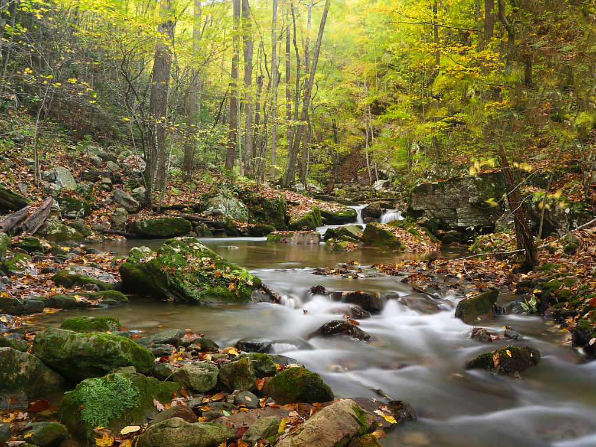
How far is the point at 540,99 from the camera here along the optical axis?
22.5ft

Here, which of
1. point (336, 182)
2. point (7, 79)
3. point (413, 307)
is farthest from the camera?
point (336, 182)

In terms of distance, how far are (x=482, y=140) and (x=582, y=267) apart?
3.57 metres

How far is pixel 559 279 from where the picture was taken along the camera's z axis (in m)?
6.18

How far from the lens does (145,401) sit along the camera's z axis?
3031 millimetres

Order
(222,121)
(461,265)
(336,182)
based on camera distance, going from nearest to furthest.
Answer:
(461,265) < (222,121) < (336,182)

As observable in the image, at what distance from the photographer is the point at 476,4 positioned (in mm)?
10086

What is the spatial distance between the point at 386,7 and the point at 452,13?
247 centimetres

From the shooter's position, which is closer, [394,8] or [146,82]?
[394,8]

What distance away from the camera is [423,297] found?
670 centimetres

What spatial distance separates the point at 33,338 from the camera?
4.28 m

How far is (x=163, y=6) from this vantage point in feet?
43.0

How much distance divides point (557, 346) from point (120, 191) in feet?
48.1

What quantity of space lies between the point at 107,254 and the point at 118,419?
7.11 metres

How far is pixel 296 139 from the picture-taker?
2087cm

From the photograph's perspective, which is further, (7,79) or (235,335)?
(7,79)

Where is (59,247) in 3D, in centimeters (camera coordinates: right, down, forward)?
(-557, 57, 859)

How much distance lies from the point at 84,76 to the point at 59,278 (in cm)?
1402

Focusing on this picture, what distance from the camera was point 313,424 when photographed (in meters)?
2.43

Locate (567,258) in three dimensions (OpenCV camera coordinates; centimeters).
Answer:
(531, 70, 724)

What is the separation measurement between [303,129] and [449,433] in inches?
778

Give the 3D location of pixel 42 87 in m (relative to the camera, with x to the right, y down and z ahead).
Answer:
(-9.37, -5.00, 13.47)
